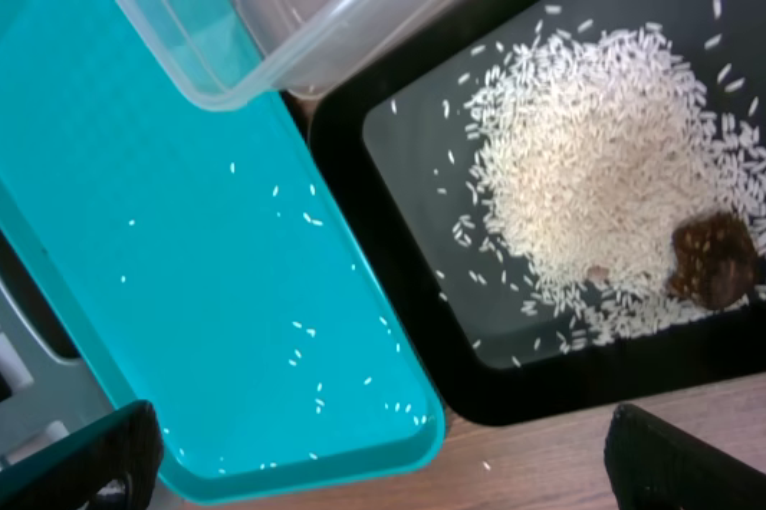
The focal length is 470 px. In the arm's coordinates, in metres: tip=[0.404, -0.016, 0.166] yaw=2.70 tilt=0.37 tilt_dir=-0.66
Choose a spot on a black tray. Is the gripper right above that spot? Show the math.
Black tray: at (763, 338)
Spot straight below the gripper: (498, 220)
Offset right in the picture ~ 0.123 m
Offset up in the picture ~ -0.041 m
Picture right, in the arm's axes = (cos(yaw), sin(yaw)) = (cos(2.70), sin(2.70)) = (-0.904, 0.427)
Picture up, in the arm's axes = (-sin(yaw), cos(yaw)) = (-0.427, -0.904)
Move = offset right * picture right + offset up * picture up = 0.123 * (-0.904, 0.427) + (-0.041) * (-0.427, -0.904) = (-0.094, 0.090) m
Target = tip + move = (0.404, -0.016) + (-0.094, 0.090) = (0.310, 0.074) m
Distance to move = sqrt((-0.094)**2 + 0.090**2) = 0.130 m
Lined up (within 0.02 m)? 0.130 >= 0.02, so no
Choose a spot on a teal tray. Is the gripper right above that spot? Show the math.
Teal tray: at (186, 267)
Spot straight below the gripper: (498, 220)
Offset right in the picture ~ -0.219 m
Offset up in the picture ~ -0.058 m
Picture right, in the arm's axes = (cos(yaw), sin(yaw)) = (cos(2.70), sin(2.70)) = (-0.904, 0.427)
Picture up, in the arm's axes = (-sin(yaw), cos(yaw)) = (-0.427, -0.904)
Move = offset right * picture right + offset up * picture up = -0.219 * (-0.904, 0.427) + (-0.058) * (-0.427, -0.904) = (0.223, -0.041) m
Target = tip + move = (0.404, -0.016) + (0.223, -0.041) = (0.627, -0.057) m
Distance to move = sqrt(0.223**2 + (-0.041)**2) = 0.227 m
Lined up (within 0.02 m)? 0.227 >= 0.02, so no
